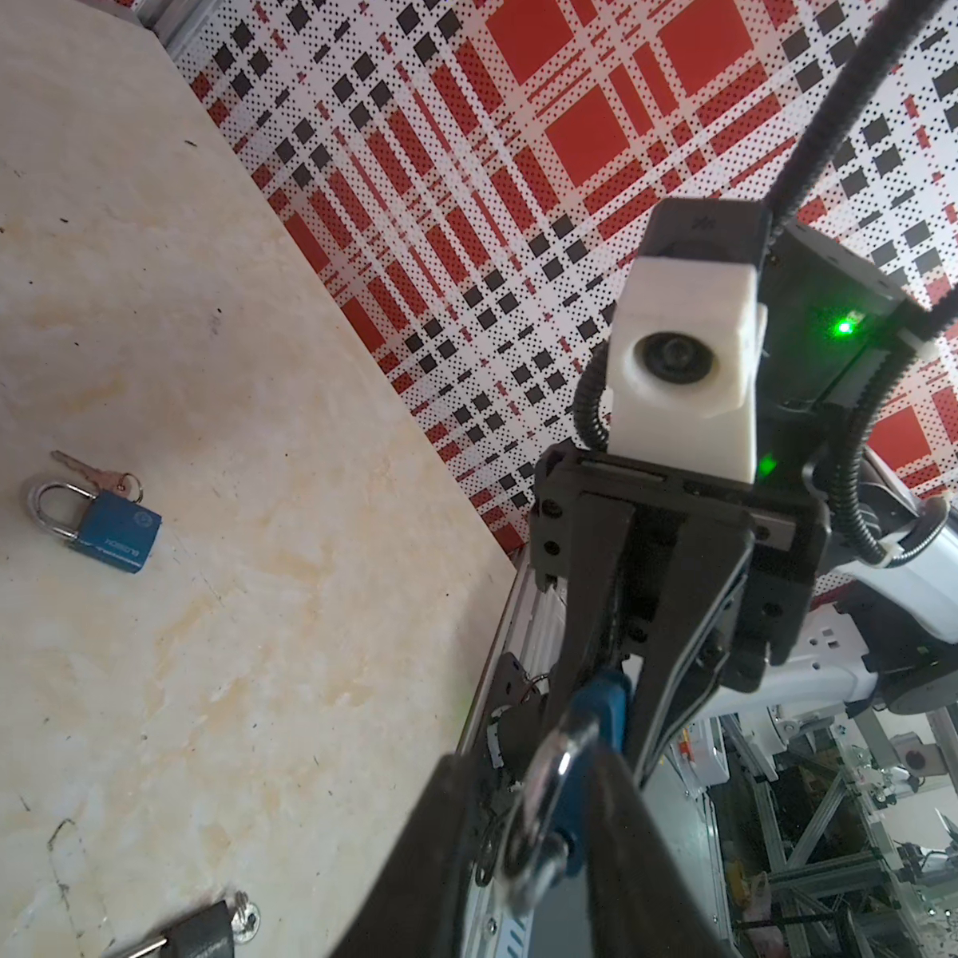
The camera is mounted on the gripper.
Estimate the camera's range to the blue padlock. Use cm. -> I'd estimate 30.9 cm.
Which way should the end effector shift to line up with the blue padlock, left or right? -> Should be left.
